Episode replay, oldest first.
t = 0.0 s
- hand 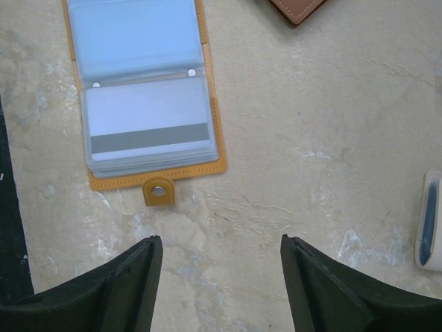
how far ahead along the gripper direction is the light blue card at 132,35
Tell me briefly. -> 0.165 m more.
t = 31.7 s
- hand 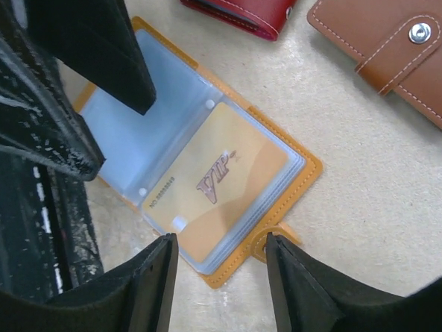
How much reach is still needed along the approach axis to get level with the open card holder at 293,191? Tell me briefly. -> 0.047 m more.
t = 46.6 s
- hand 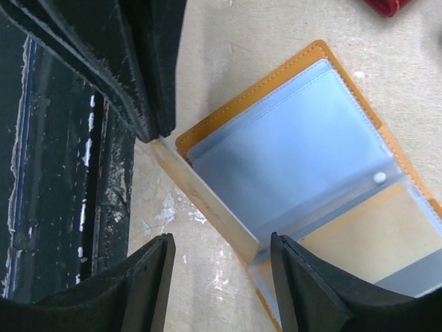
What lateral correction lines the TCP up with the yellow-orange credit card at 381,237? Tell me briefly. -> Something like 0.077 m right.
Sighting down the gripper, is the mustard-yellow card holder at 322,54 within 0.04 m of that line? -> No.
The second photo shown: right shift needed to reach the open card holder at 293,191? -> Yes.
